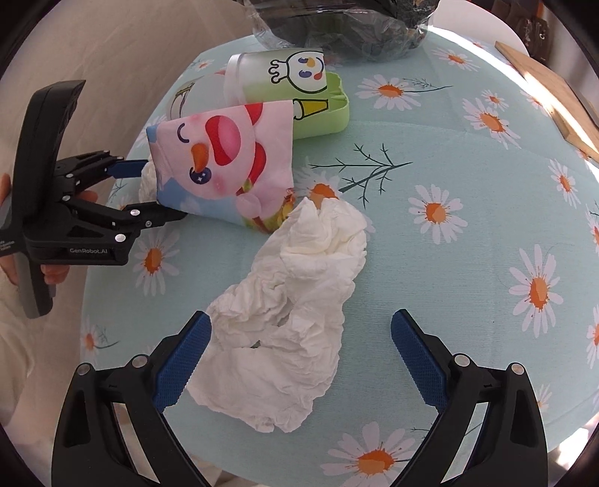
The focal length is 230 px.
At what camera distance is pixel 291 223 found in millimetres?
119

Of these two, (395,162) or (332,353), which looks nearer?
(332,353)

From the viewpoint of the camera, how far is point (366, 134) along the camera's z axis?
6.09 inches

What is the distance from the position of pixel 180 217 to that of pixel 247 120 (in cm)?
10.4

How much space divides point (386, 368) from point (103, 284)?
27.5cm

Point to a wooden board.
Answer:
[554, 94]

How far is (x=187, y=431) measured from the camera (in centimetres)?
11.9

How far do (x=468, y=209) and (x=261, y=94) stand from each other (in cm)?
14.7

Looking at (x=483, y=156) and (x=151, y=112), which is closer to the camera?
(x=483, y=156)

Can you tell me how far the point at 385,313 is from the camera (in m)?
0.12

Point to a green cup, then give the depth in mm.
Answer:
[315,94], 108 mm

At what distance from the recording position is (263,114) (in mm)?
103

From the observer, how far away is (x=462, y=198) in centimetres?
12.4

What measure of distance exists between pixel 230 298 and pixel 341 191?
95 mm

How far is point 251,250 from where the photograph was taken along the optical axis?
148 millimetres

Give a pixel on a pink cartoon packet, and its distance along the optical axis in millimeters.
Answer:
(228, 165), 114 millimeters

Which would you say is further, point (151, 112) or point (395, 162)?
point (151, 112)

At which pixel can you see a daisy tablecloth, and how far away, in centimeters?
[468,210], 12.1 centimeters

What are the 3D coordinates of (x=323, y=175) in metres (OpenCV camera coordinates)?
(0.017, -0.050, 0.152)

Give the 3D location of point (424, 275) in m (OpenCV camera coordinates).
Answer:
(0.072, 0.015, 0.118)

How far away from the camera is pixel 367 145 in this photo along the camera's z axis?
0.497ft
